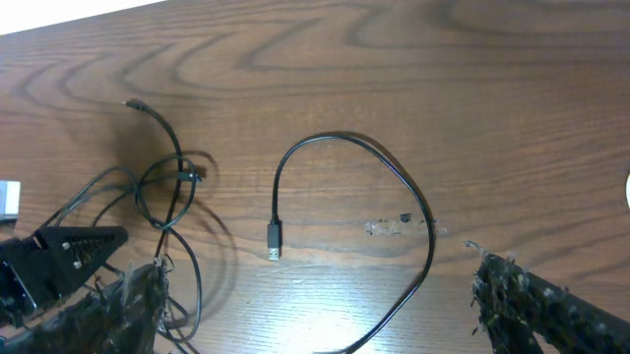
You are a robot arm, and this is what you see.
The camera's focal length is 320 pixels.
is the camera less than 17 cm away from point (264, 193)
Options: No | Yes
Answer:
No
